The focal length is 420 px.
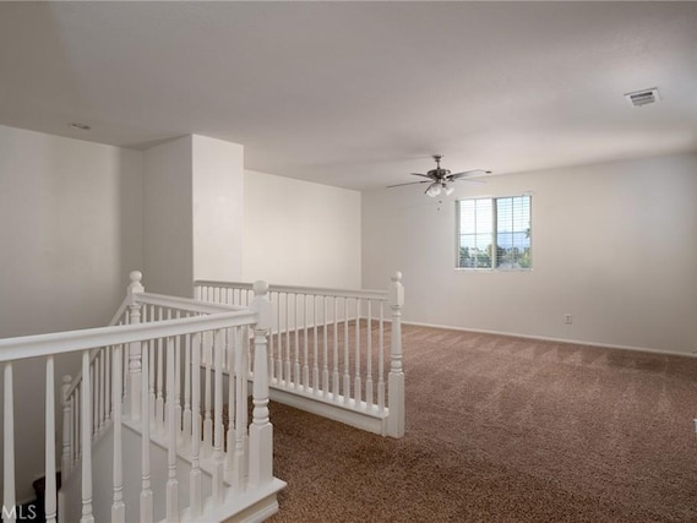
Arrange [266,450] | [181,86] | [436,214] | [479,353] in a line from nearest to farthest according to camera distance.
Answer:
[266,450] → [181,86] → [479,353] → [436,214]

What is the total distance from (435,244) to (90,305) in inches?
199

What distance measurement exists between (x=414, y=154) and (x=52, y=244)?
4.02 m

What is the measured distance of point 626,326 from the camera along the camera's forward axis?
5449 millimetres

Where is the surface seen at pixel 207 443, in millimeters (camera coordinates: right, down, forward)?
(-767, 991, 2235)

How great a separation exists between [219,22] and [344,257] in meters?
5.68

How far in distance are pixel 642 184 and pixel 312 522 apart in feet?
18.1

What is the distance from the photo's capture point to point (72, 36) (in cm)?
223

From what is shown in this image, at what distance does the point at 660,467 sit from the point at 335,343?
2.05 metres

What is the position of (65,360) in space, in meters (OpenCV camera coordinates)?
(-2.87, 1.01, 4.13)

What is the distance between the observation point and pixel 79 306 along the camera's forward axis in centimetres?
421

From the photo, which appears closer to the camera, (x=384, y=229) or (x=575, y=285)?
(x=575, y=285)

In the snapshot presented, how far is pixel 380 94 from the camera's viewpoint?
3.13 m

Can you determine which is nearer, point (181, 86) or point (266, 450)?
point (266, 450)

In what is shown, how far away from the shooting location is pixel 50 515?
1341 mm

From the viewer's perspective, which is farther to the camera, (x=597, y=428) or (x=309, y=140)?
(x=309, y=140)

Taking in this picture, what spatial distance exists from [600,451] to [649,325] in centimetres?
342

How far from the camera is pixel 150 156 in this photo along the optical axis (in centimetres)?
464

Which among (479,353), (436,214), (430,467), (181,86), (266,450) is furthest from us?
(436,214)

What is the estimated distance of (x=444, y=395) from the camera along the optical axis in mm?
3715

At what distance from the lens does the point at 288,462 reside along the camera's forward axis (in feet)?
8.39

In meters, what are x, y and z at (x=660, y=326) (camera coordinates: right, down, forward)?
(3.85, 0.80, 5.25)

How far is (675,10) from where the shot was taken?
2126mm
